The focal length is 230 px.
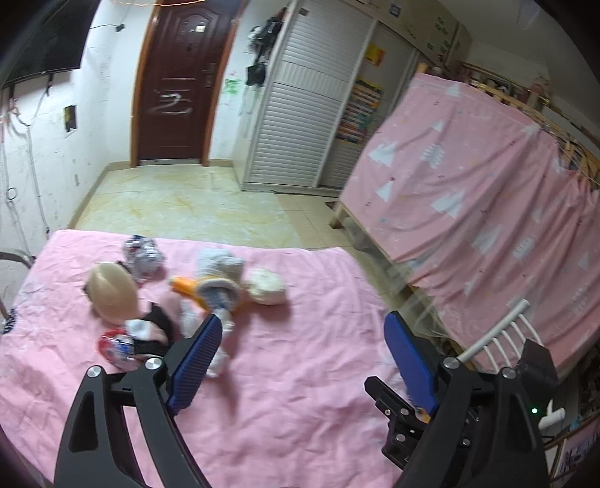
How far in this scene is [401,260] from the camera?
4.471 feet

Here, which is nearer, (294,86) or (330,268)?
(330,268)

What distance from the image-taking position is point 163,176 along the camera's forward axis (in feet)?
6.097

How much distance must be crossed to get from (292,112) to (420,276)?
5.207ft

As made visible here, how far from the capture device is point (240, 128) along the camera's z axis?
1975 millimetres

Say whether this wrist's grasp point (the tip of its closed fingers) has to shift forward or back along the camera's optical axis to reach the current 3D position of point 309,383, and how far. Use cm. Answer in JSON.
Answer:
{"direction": "forward", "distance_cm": 9.4}

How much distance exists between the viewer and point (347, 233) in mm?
1980

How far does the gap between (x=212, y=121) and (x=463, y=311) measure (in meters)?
2.634

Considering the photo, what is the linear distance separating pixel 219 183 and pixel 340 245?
1269 millimetres

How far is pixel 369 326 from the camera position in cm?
30.7

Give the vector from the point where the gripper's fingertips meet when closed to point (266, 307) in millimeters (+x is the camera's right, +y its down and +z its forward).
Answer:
(-45, 32, 161)

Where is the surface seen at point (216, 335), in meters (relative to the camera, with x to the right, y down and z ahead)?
(-0.041, 0.039, 0.103)

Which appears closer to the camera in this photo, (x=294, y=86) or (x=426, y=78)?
(x=426, y=78)

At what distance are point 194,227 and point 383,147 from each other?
1451 mm

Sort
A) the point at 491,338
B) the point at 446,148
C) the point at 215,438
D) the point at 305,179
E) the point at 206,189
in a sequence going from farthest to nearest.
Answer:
the point at 305,179 → the point at 206,189 → the point at 446,148 → the point at 491,338 → the point at 215,438

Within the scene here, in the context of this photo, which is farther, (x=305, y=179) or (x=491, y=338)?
(x=305, y=179)

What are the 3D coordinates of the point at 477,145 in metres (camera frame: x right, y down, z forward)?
(1.035, -0.649, 0.939)

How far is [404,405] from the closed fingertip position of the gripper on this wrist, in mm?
113

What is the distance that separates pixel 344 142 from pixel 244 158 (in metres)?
1.004

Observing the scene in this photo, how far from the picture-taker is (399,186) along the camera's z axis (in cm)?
137.1

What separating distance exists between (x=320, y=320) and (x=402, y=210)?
1.292 meters

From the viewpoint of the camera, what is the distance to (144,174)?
1805 millimetres

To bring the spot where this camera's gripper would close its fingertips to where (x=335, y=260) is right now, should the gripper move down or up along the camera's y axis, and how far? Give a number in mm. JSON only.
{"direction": "up", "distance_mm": 27}

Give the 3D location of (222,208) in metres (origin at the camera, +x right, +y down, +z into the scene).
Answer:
(-0.630, -0.382, 1.738)

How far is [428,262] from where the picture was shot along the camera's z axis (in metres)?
1.220

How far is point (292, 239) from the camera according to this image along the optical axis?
1.703 meters

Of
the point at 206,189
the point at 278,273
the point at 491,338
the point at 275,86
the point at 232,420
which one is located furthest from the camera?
the point at 206,189
